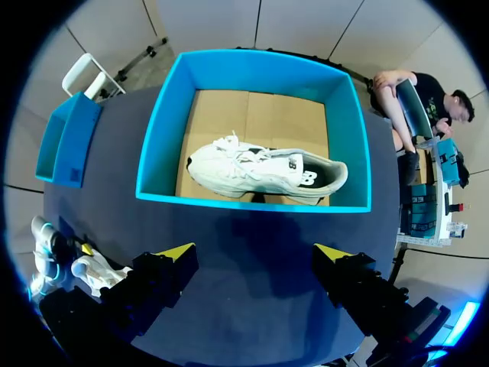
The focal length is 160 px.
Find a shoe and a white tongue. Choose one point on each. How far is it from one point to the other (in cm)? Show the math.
Shoe: at (233, 168), depth ≈ 25.9 cm
White tongue: at (287, 167), depth ≈ 24.3 cm
Difference across the image ≈ 8.5 cm
Depth difference = 25.9 − 24.3 = 1.6 cm
Straight-line distance = √(difference across the image² + depth difference²) = √(8.5² + 1.6²) = 8.6 cm
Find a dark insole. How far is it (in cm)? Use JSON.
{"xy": [315, 179], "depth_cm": 30.1}
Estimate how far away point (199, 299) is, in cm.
30.8
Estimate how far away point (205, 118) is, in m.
0.347
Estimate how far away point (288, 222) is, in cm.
34.4
